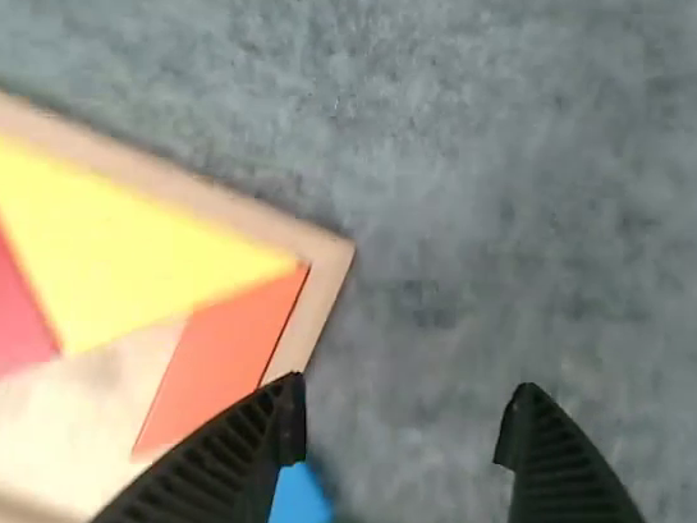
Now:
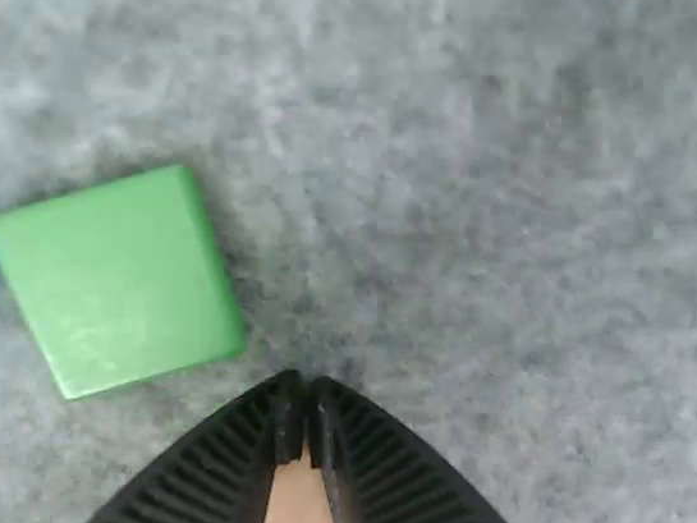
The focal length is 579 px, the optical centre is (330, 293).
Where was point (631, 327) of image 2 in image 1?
out of view
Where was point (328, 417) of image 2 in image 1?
on the gripper
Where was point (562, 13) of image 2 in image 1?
[669, 462]
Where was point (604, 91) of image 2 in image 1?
[676, 506]
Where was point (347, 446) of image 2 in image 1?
on the gripper
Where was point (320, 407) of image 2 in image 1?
on the gripper
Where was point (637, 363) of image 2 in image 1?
out of view
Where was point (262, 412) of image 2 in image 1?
on the gripper
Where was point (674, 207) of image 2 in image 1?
out of view
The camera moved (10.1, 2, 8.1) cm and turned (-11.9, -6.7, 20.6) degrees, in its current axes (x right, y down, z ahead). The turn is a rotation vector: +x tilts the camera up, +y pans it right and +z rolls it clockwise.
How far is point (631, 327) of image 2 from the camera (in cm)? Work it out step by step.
Match in image 1: out of view, so can't triangulate
Depth ≈ 12.2 cm
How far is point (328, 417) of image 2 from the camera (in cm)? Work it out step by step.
Match in image 1: it moves with the camera, so can't triangulate
Depth ≈ 11.0 cm
